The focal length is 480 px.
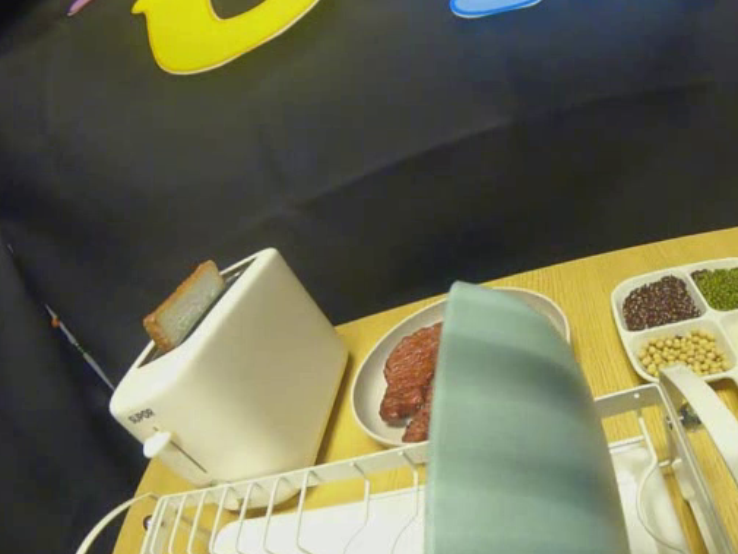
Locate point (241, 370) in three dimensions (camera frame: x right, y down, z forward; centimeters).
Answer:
(-10.1, 7.4, 35.7)

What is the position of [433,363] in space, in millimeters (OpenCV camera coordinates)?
(55, 84, 402)

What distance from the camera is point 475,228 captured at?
632 millimetres

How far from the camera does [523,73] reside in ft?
1.774

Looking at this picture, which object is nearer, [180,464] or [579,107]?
[180,464]

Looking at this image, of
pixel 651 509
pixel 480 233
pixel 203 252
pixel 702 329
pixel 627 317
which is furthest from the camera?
pixel 203 252

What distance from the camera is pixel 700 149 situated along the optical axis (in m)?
0.522

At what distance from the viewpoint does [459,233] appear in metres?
0.639

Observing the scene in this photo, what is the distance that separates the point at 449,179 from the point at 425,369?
0.321 metres

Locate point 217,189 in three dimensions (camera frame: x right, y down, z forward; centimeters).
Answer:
(-23.1, -15.4, 66.9)

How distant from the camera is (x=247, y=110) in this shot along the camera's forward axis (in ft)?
2.031

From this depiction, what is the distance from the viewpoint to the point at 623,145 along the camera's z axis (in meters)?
0.548

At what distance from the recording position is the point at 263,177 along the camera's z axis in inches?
25.72

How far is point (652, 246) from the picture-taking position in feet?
1.566

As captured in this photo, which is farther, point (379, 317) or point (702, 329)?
point (379, 317)

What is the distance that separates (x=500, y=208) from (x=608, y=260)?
0.580 ft

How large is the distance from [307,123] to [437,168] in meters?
0.192

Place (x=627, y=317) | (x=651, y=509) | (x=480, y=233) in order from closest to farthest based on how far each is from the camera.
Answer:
(x=651, y=509) < (x=627, y=317) < (x=480, y=233)

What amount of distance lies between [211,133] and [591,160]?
52.1cm

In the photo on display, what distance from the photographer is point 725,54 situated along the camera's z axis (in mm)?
458

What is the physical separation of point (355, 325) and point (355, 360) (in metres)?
0.090

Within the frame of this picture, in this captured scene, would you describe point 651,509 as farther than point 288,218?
No

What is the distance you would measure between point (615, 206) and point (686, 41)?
11.76 inches
